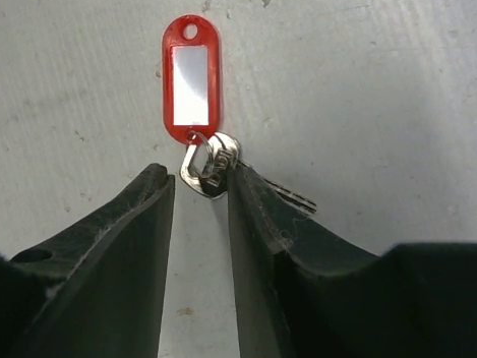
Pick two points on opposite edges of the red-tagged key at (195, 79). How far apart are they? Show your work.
Real size ~ 2.2 cm
Edges: (163, 80), (219, 79)
Apparent size = sqrt((219 - 163)**2 + (80 - 79)**2) = 56 px
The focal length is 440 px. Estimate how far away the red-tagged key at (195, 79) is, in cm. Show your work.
Depth = focal length * real size / apparent size = 440 * 2.2 / 56 = 17.3 cm
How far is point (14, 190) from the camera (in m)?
0.205
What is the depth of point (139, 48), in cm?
17.6
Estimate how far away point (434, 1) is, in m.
0.140
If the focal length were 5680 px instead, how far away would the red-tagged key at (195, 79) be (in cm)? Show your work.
Depth = focal length * real size / apparent size = 5680 * 2.2 / 56 = 223.1 cm
